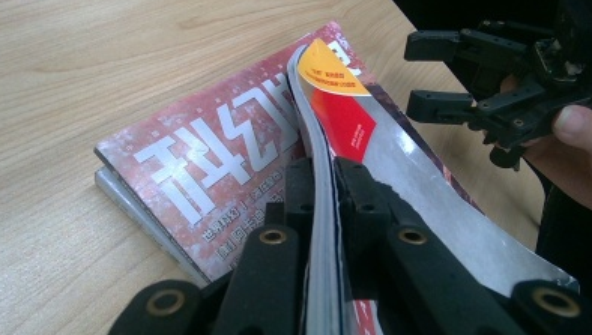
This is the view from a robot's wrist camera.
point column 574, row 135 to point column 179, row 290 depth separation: 0.15 m.
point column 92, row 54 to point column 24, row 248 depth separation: 0.05 m.
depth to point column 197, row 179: 0.15 m.
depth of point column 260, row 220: 0.16 m.
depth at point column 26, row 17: 0.17 m.
